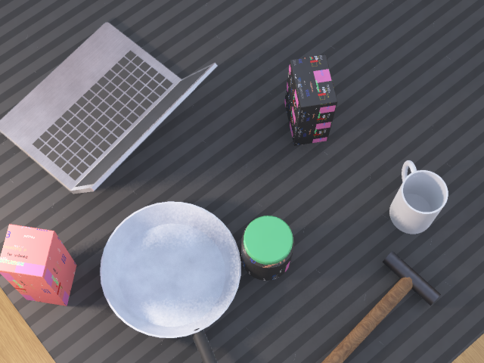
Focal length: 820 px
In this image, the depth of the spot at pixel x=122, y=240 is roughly 4.7 feet.
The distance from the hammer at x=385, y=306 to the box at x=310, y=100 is 1.2 feet.
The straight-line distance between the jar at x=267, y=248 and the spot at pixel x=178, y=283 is 0.6 feet.
